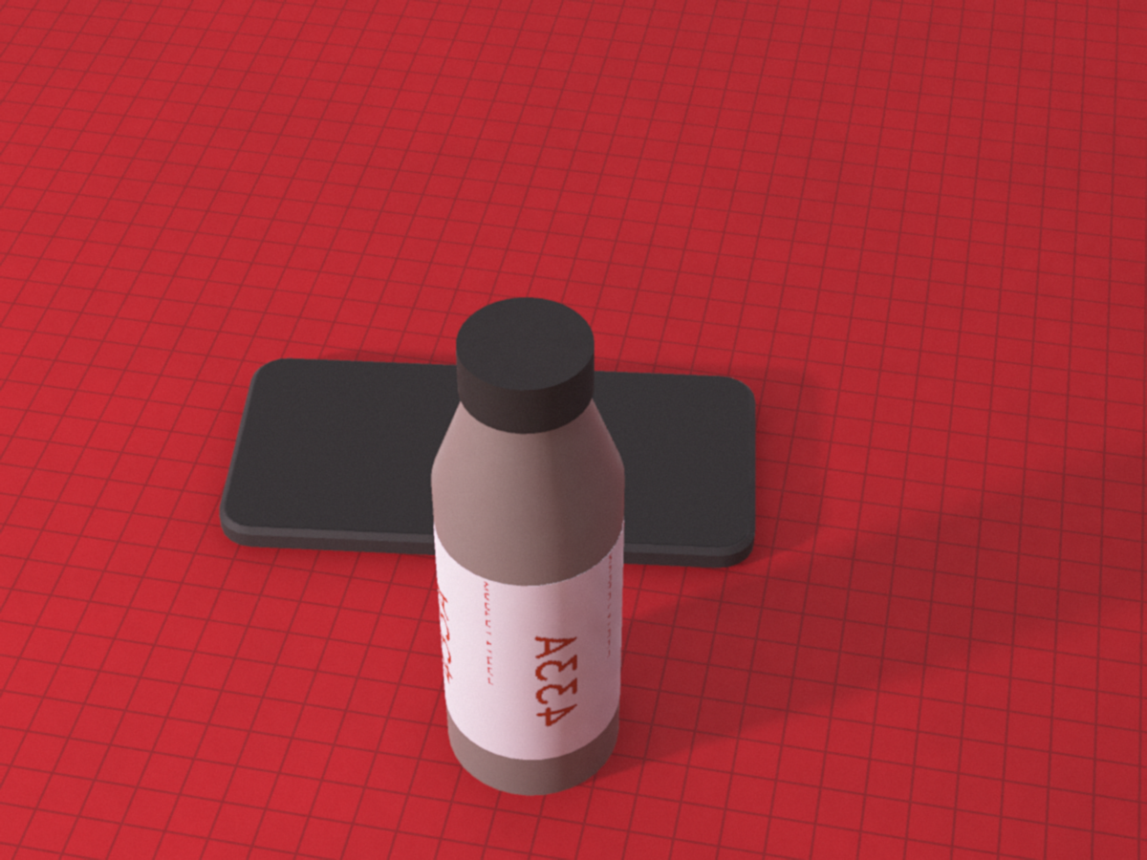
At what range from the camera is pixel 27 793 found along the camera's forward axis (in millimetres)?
536

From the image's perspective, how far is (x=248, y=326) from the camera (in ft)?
2.174

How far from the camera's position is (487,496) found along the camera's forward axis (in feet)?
1.532

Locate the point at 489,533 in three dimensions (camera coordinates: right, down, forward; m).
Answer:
(-0.019, 0.023, 0.470)

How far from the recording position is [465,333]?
45.9cm

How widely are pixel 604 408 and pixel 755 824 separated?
0.146 meters

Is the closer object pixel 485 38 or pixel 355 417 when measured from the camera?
pixel 355 417

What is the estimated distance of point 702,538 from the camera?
58.7 centimetres

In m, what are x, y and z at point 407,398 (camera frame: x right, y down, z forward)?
(-0.049, -0.009, 0.627)

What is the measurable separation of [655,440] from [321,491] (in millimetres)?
97

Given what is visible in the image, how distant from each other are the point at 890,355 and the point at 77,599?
0.833 ft

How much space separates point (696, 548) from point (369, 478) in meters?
0.096

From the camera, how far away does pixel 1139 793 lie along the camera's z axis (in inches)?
21.09

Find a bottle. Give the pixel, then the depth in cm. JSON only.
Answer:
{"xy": [530, 552], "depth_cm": 47.2}

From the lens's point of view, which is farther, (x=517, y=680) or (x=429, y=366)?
(x=429, y=366)

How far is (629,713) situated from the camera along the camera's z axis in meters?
0.554

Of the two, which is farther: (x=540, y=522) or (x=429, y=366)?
(x=429, y=366)

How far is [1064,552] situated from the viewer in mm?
594
